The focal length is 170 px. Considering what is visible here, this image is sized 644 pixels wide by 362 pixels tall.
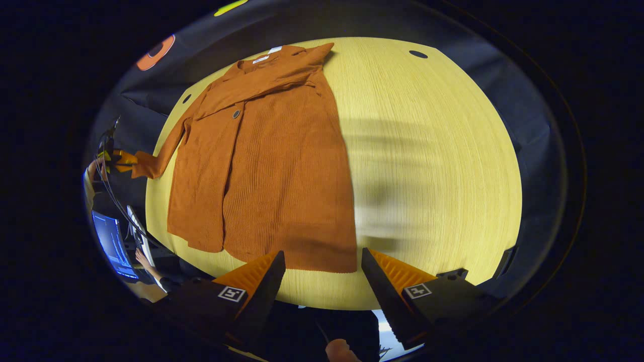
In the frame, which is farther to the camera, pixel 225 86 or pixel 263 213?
pixel 225 86

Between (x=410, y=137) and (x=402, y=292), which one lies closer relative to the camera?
(x=402, y=292)

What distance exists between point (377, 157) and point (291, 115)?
0.158 meters

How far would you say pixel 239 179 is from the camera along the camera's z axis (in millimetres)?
234

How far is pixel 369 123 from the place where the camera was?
0.736ft

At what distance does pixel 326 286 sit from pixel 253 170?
0.223 m

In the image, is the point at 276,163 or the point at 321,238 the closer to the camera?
the point at 321,238

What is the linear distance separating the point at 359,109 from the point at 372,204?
17.1cm

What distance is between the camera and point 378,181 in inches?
8.11

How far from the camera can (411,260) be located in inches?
6.87

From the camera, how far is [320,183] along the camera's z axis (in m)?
0.214

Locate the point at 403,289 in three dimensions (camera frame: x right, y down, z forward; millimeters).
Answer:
(47, 69, 66)

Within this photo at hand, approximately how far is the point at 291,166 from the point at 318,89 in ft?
0.555

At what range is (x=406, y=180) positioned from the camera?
19.8 cm

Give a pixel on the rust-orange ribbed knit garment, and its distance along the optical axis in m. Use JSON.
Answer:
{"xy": [282, 171], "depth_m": 0.226}

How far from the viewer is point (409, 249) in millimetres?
179

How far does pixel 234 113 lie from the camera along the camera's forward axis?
0.887 ft

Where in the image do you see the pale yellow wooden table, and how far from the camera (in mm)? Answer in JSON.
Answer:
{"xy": [432, 166], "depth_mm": 192}

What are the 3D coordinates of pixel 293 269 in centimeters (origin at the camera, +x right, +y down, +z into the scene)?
(-4.2, 13.6, 19.9)
